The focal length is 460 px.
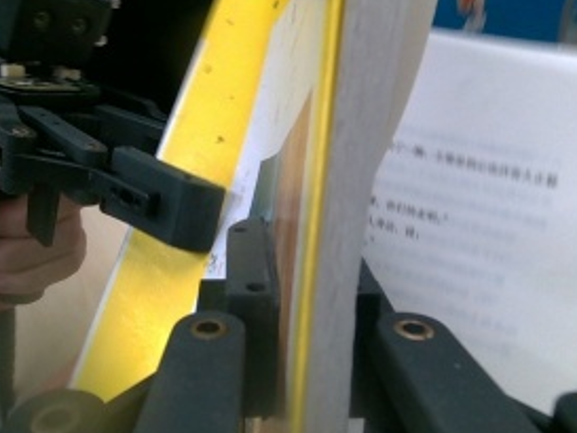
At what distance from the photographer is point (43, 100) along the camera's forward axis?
187 mm

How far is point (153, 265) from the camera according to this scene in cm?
16.2

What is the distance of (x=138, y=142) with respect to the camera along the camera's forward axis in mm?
203

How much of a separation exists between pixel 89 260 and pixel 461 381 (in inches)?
16.31

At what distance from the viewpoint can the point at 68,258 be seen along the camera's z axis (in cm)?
22.5

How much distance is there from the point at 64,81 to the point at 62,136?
6.9 centimetres

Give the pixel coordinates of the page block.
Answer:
(345,134)

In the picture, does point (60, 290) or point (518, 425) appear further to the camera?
point (60, 290)

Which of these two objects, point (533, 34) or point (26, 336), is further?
point (26, 336)

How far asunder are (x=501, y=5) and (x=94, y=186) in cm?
23.8

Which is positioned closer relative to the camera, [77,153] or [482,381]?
[482,381]

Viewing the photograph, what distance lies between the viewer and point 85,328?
349 millimetres

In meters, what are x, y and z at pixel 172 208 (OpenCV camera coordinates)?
(-0.037, -0.003, 0.141)

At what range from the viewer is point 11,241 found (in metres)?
0.203

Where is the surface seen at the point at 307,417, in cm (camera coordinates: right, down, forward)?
(0.3, 2.9, 6.6)

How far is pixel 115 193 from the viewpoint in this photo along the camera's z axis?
0.481 feet

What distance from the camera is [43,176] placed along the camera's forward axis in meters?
0.145
